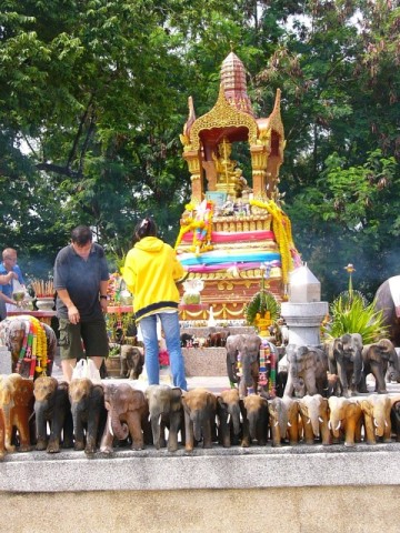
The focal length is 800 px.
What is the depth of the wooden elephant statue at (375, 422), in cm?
427.7
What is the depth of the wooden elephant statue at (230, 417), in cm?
440.6
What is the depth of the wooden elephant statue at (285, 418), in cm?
434.8
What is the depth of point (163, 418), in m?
4.383
